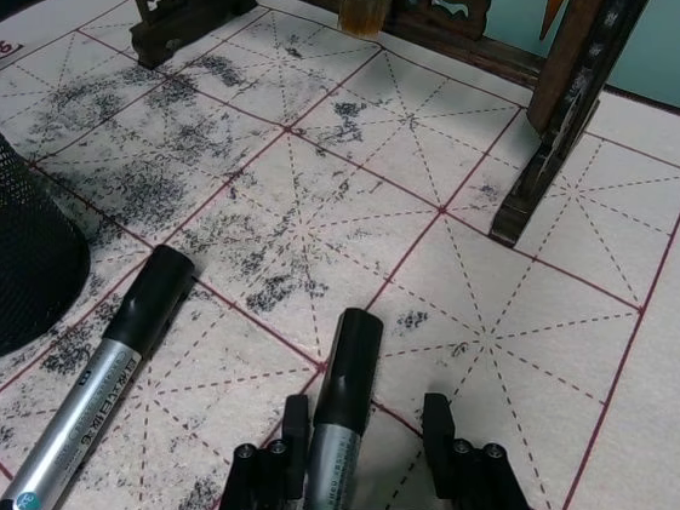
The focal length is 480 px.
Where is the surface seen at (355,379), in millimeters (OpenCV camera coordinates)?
(6, 45, 173)

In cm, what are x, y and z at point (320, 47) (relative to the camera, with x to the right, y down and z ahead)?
(-1.3, -13.9, 32.1)

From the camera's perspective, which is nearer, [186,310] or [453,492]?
[453,492]

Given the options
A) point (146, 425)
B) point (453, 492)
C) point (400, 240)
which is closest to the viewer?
point (453, 492)

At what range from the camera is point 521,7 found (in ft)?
1.010

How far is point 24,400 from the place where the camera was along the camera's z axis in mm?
189

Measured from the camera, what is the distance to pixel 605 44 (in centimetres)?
17.2

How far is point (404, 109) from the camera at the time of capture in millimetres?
284

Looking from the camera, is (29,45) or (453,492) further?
(29,45)

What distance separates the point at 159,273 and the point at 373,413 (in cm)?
10.5

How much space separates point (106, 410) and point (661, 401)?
21.2cm

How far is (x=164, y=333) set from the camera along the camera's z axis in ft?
0.670

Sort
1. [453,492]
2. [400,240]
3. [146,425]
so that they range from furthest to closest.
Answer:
1. [400,240]
2. [146,425]
3. [453,492]

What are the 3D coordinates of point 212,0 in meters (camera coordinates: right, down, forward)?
(-0.086, -0.173, 0.325)

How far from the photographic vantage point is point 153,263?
7.94 inches

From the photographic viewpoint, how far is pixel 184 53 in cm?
32.3

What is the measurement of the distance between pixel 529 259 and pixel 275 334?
12.1 cm

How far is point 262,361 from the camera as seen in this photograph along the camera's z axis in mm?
196

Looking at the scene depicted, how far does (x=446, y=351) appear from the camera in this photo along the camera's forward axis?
0.196 metres

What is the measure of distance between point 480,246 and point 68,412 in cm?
18.4

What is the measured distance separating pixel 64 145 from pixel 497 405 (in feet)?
0.870

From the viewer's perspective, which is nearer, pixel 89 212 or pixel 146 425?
pixel 146 425

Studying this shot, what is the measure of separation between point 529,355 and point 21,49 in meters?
0.375
